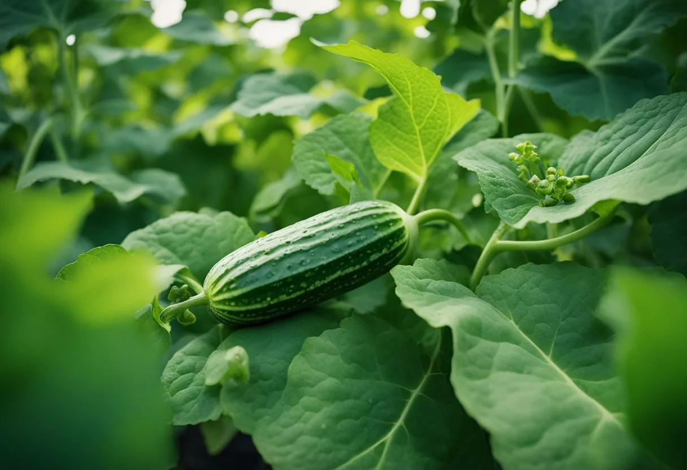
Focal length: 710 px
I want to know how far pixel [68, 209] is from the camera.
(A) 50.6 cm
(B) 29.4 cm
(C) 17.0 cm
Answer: B
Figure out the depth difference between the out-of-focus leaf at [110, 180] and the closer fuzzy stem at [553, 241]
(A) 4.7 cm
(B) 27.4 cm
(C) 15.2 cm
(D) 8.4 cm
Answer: C
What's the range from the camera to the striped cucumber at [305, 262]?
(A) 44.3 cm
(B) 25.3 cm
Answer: A
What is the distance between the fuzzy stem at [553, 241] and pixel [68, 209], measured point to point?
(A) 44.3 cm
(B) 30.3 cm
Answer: B
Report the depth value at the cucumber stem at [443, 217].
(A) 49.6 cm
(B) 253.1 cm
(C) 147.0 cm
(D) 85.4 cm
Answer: A
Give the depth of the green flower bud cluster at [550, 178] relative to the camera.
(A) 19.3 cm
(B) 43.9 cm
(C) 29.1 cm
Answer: B
